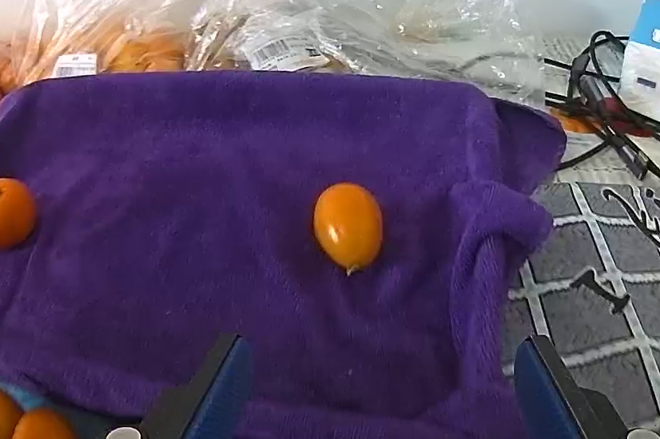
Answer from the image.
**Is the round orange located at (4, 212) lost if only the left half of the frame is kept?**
no

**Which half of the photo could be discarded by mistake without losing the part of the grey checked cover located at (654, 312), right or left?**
left

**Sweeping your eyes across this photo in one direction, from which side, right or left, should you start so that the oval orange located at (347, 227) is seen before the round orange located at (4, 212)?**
right

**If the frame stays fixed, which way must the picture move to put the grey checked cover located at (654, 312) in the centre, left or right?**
left

